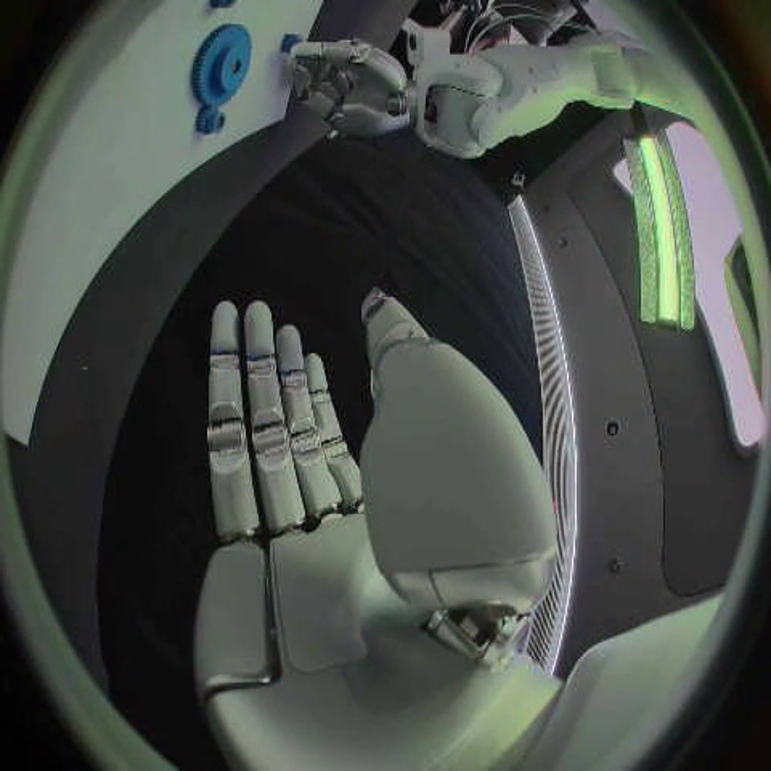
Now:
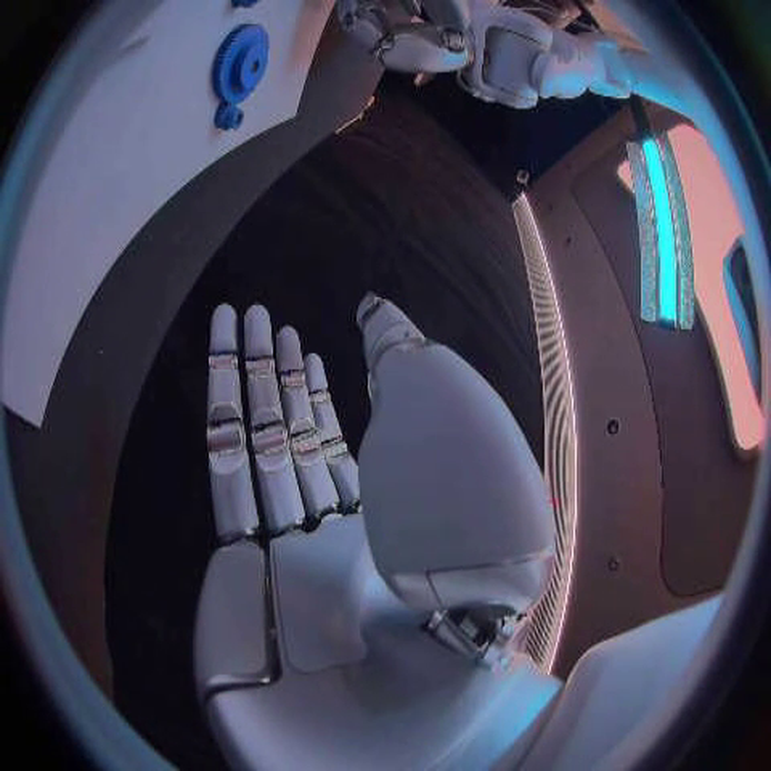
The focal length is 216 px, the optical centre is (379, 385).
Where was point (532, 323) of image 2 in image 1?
[529, 326]
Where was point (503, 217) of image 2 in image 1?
[499, 221]
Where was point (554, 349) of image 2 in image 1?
[553, 353]
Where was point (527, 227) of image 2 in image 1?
[524, 230]
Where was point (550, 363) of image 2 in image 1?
[548, 367]
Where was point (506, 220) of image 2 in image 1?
[503, 224]
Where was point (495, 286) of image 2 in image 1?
[492, 290]
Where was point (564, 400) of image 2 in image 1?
[563, 403]
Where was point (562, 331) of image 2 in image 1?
[561, 336]
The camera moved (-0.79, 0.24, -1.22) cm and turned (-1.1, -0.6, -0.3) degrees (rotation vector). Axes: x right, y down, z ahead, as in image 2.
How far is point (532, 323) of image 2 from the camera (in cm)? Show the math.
Match in image 1: (529, 326)
Lens distortion: too large to triangulate
Depth by eye ≈ 138.3 cm
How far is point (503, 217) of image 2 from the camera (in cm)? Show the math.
Match in image 1: (499, 221)
Lens distortion: too large to triangulate
Depth by eye ≈ 161.6 cm
